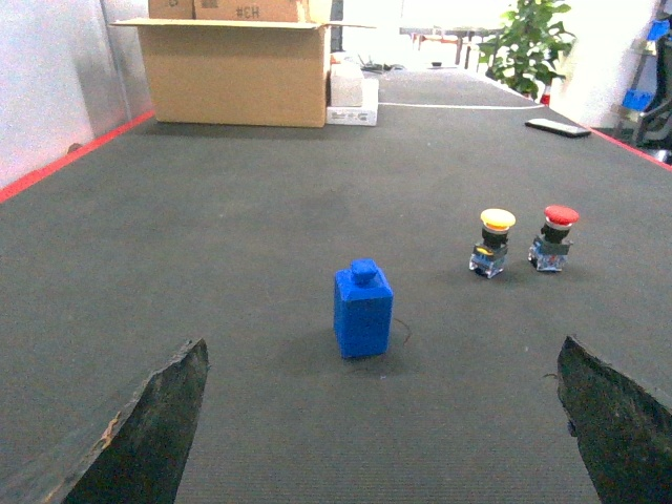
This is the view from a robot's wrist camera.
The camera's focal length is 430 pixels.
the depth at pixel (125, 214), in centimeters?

About 66 cm.

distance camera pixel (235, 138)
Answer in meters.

About 1.03 m.

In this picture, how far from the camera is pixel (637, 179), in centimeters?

About 86 cm.

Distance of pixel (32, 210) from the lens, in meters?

About 0.66 m.

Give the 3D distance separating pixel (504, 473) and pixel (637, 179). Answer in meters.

About 0.80 m.

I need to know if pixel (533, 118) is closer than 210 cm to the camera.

Yep.

